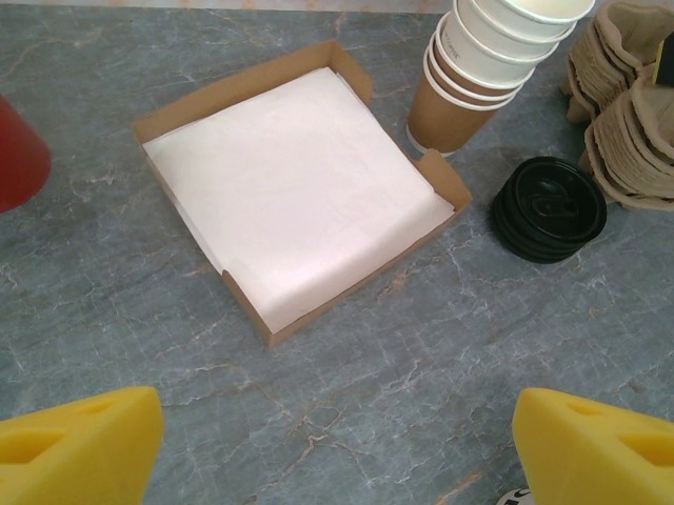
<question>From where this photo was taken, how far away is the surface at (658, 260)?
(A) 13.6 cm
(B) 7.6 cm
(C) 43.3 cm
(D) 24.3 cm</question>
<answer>C</answer>
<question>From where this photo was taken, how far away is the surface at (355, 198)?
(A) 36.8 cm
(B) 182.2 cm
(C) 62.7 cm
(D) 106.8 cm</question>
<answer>A</answer>
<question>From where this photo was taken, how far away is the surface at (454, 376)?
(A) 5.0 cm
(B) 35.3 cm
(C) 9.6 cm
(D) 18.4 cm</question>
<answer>B</answer>
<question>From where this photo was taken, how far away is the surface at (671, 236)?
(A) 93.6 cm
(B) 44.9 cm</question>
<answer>B</answer>
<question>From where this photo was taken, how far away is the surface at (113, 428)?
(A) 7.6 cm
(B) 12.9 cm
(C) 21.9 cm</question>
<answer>A</answer>
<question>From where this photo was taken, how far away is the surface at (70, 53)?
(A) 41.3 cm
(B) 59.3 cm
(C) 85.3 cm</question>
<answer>A</answer>
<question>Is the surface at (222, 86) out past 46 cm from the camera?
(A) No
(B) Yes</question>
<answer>A</answer>
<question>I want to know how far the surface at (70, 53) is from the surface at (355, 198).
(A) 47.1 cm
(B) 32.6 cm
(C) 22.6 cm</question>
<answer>B</answer>
